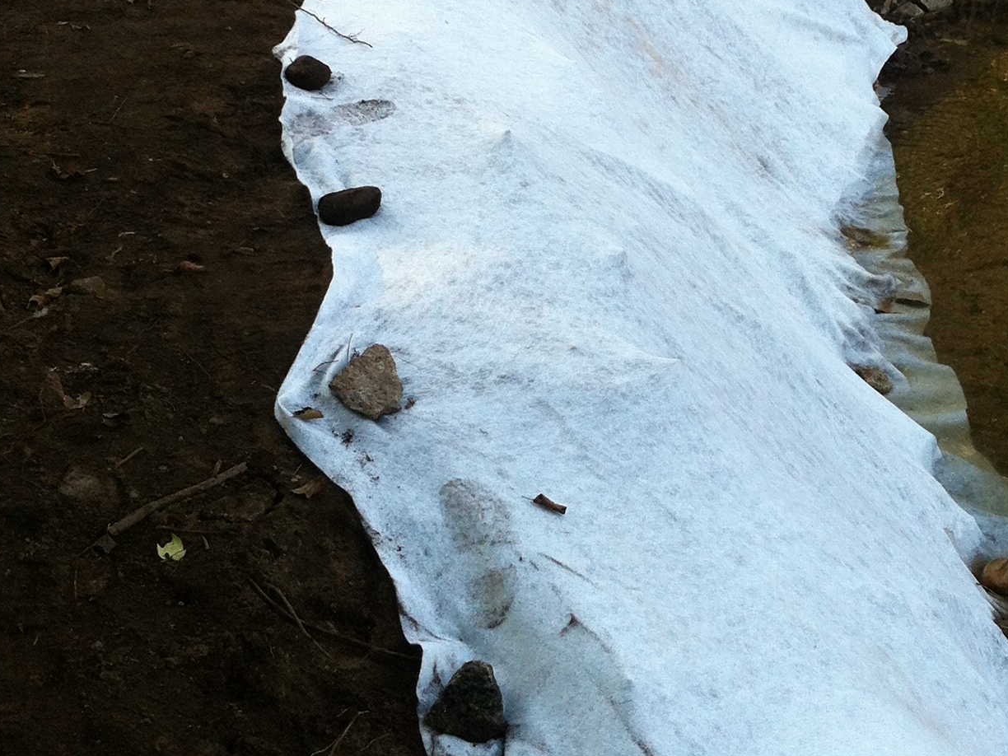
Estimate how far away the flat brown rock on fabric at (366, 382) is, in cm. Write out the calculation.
Opposite edges: (331, 394), (394, 360)
Real span ≈ 12.3 cm
Span in pixels = sqrt((394 - 331)^2 + (394 - 360)^2) = 72 px
Focal length ≈ 1590 px
Depth = focal length * real span / span in pixels = 1590 * 12.3 / 72 = 271.6 cm
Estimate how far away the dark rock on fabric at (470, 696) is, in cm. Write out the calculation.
Opposite edges: (473, 659), (473, 743)
Real span ≈ 12.2 cm
Span in pixels = 743 - 659 = 84 px
Depth = focal length * real span / span in pixels = 1590 * 12.2 / 84 = 230.9 cm
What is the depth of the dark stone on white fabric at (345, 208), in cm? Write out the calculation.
Opposite edges: (317, 213), (382, 196)
Real span ≈ 13.5 cm
Span in pixels = sqrt((382 - 317)^2 + (213 - 196)^2) = 67 px
Depth = focal length * real span / span in pixels = 1590 * 13.5 / 67 = 320.4 cm
